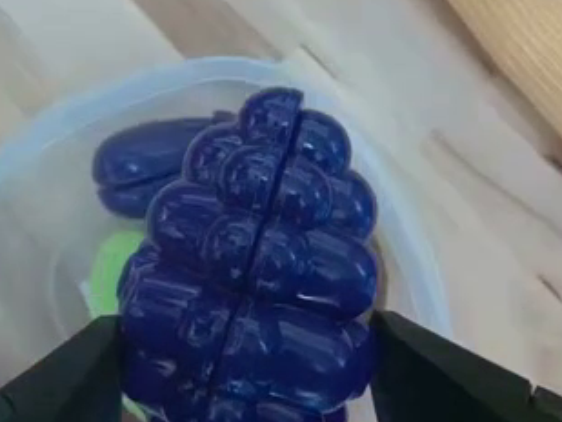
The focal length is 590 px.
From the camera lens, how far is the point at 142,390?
0.297ft

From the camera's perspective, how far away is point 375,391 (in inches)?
4.01

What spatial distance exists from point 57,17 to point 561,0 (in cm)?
19.5

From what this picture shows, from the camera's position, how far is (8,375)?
0.767 feet

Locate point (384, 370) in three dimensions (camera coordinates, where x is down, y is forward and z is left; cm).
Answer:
(2.6, 9.8, -1.6)

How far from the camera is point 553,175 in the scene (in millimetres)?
251

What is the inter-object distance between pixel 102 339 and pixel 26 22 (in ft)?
0.66

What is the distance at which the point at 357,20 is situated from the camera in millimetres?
251

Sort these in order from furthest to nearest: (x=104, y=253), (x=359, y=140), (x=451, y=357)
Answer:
(x=359, y=140), (x=104, y=253), (x=451, y=357)

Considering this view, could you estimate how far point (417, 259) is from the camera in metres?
0.21

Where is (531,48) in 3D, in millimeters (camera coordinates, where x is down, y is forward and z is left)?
(-59, 234, -90)

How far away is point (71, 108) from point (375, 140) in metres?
0.12

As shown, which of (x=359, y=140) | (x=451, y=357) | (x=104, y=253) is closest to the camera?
(x=451, y=357)

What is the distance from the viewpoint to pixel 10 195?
0.24 meters

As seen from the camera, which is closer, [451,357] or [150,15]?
[451,357]

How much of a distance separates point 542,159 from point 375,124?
0.07m

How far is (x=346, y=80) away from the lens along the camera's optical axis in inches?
9.80

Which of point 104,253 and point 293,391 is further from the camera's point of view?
point 104,253

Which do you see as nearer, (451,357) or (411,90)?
(451,357)

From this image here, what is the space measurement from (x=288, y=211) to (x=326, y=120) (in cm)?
1.8

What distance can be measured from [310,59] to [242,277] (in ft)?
0.57

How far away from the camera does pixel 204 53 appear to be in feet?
0.81

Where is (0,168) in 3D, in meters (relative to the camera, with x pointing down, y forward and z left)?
(-0.015, 0.197, 0.099)
